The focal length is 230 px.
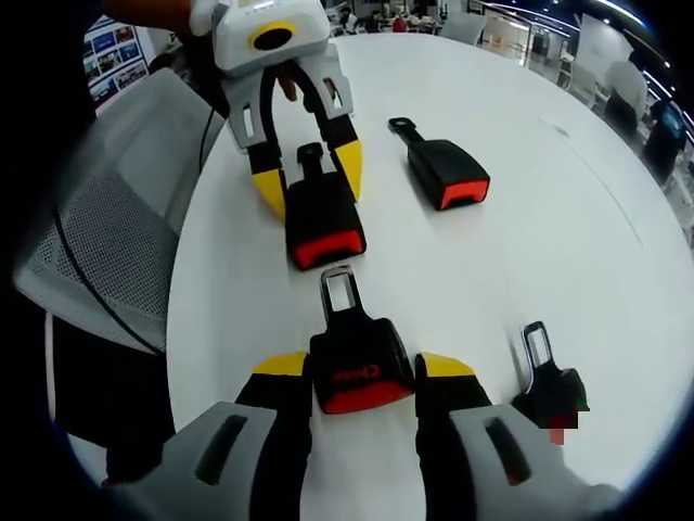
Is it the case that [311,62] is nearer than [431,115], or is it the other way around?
[311,62]

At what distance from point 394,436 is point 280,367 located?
79 mm

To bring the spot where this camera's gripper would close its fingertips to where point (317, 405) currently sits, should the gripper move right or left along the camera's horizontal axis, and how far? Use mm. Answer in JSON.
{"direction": "left", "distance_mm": 26}

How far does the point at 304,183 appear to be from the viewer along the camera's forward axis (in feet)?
0.57

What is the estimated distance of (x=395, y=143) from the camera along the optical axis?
0.23 metres

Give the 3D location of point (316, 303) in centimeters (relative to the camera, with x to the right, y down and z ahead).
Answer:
(-2.5, 3.2, 14.9)

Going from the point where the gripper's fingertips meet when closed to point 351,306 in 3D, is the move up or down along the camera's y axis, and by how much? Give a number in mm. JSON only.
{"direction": "up", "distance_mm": 30}

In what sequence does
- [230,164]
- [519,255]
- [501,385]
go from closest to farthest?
[501,385] < [519,255] < [230,164]

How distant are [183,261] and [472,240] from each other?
0.858ft

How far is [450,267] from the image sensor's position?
15.1 centimetres

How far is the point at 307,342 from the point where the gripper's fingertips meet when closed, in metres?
0.04

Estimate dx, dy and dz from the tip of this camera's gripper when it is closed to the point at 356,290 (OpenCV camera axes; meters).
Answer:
(-0.003, -0.039, 0.020)

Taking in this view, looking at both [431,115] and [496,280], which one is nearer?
[496,280]

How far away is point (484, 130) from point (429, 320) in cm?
27.0

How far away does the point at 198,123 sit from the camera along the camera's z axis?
0.31 metres

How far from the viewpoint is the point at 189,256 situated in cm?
18.3

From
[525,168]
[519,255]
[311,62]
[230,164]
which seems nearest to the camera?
[311,62]

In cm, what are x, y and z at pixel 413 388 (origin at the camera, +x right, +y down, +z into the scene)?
(2.9, 6.4, 9.4)

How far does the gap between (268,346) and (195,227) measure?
0.16 m

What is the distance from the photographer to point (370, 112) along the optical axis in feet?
0.92

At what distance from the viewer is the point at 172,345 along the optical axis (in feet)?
0.45

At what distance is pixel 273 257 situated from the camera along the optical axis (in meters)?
0.17

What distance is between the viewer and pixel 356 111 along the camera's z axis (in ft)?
0.94

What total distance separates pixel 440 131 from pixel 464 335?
23.6 centimetres

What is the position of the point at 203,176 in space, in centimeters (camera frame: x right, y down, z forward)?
(-20.9, -10.9, 25.5)

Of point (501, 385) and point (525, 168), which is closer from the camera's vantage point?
point (501, 385)

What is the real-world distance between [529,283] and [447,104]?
303 mm
